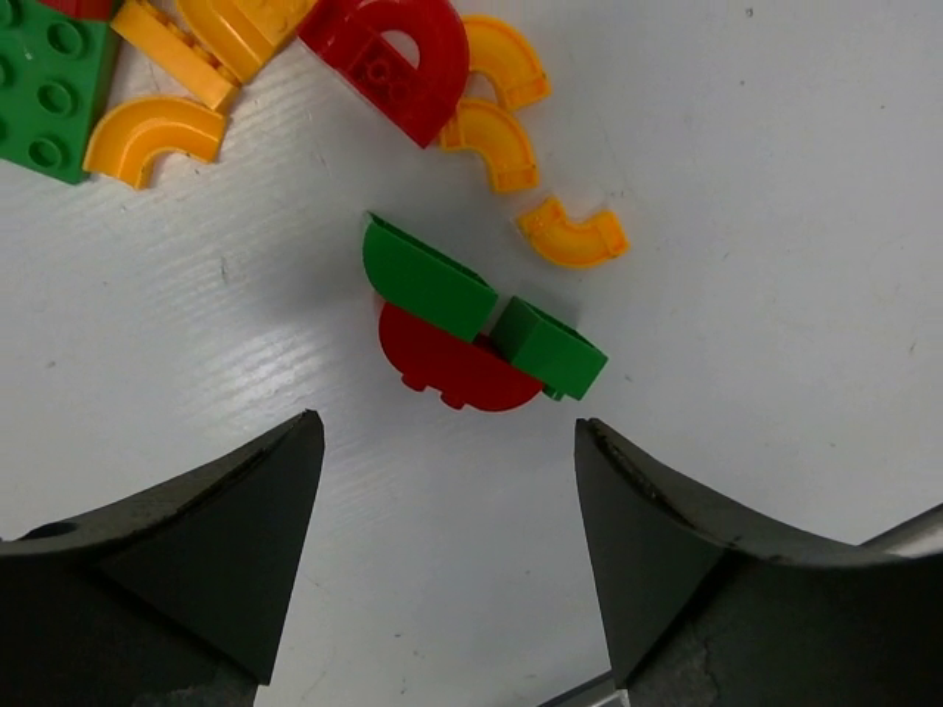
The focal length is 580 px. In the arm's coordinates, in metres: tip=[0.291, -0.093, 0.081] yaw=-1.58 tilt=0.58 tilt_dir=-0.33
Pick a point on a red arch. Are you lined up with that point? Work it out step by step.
Red arch: pixel (391, 59)
Spot straight below the gripper: (425, 367)
Error right in the image ≈ -0.007 m
Error up in the image ≈ 0.094 m
Image right, in the arm's axes = (cos(yaw), sin(yaw)) = (cos(-1.58), sin(-1.58)) = (-0.009, -1.000)
Image up, in the arm's axes = (-sin(yaw), cos(yaw)) = (1.000, -0.009)
Move = error right × image right + error up × image up = -0.007 × (-0.009, -1.000) + 0.094 × (1.000, -0.009) = (0.094, 0.006) m
Goal = tip + move = (0.291, -0.093) + (0.094, 0.006) = (0.385, -0.087) m
Length of the move = √(0.094² + 0.006²) = 0.094 m
Lined up (within 0.02 m)? 0.094 ≥ 0.02, so no
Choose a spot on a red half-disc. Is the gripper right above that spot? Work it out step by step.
Red half-disc: pixel (457, 368)
Spot straight below the gripper: (425, 367)
Error right in the image ≈ 0.011 m
Error up in the image ≈ -0.001 m
Image right, in the arm's axes = (cos(yaw), sin(yaw)) = (cos(-1.58), sin(-1.58)) = (-0.009, -1.000)
Image up, in the arm's axes = (-sin(yaw), cos(yaw)) = (1.000, -0.009)
Move = error right × image right + error up × image up = 0.011 × (-0.009, -1.000) + (-0.001) × (1.000, -0.009) = (-0.001, -0.011) m
Goal = tip + move = (0.291, -0.093) + (-0.001, -0.011) = (0.290, -0.104) m
Length of the move = √((-0.001)² + (-0.011)²) = 0.011 m
Lined up (within 0.02 m)? 0.011 < 0.02, so yes
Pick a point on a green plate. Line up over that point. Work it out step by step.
Green plate: pixel (52, 89)
Spot straight below the gripper: (425, 367)
Error right in the image ≈ -0.100 m
Error up in the image ≈ 0.084 m
Image right, in the arm's axes = (cos(yaw), sin(yaw)) = (cos(-1.58), sin(-1.58)) = (-0.009, -1.000)
Image up, in the arm's axes = (-sin(yaw), cos(yaw)) = (1.000, -0.009)
Move = error right × image right + error up × image up = -0.100 × (-0.009, -1.000) + 0.084 × (1.000, -0.009) = (0.085, 0.099) m
Goal = tip + move = (0.291, -0.093) + (0.085, 0.099) = (0.376, 0.006) m
Length of the move = √(0.085² + 0.099²) = 0.130 m
Lined up to begin with (within 0.02 m)? 0.130 ≥ 0.02, so no
